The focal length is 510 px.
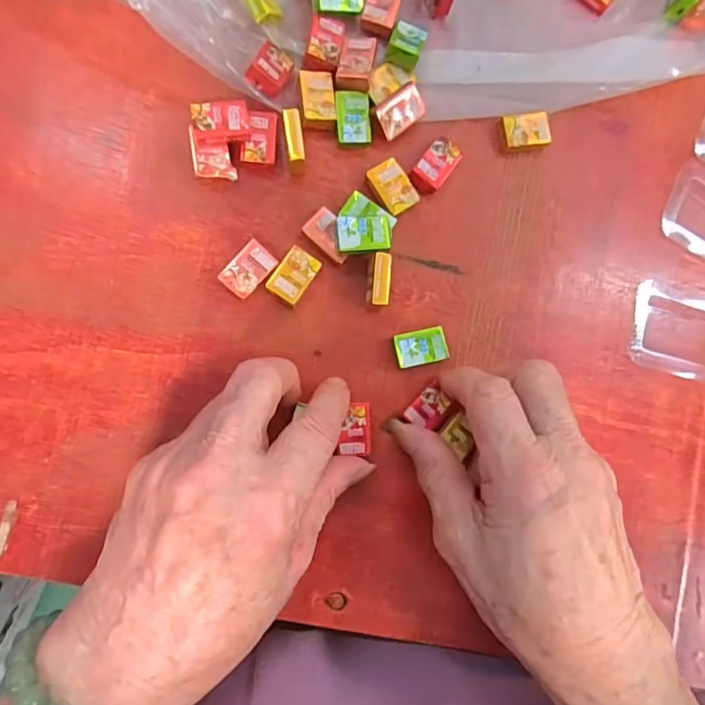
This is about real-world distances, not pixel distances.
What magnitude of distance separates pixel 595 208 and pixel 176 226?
0.22 meters

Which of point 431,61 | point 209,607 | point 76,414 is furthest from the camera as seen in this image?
point 431,61

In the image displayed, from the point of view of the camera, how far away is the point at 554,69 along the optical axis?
0.28 m

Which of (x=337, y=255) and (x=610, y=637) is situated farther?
(x=337, y=255)

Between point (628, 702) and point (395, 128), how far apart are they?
0.26m

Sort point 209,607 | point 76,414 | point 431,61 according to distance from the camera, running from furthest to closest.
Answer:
point 431,61 > point 76,414 > point 209,607

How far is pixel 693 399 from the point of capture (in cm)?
28.1

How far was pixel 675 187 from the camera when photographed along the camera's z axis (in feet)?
0.93

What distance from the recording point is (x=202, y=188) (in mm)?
245

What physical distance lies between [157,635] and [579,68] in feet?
1.09

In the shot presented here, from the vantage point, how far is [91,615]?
0.589 ft

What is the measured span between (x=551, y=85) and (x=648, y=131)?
2.45 inches

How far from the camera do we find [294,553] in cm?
19.8

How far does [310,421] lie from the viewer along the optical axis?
7.90 inches

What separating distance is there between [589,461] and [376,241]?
0.13 m

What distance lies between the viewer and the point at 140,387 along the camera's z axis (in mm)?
235

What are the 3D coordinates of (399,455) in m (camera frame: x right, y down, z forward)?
(0.023, 0.051, 0.253)

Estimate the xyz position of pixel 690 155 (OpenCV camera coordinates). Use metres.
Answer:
(0.187, -0.109, 0.283)

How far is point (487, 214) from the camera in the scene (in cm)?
26.9

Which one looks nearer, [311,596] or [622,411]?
[311,596]

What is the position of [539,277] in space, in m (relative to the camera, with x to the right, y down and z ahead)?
(0.099, -0.040, 0.271)

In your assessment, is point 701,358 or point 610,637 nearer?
point 610,637
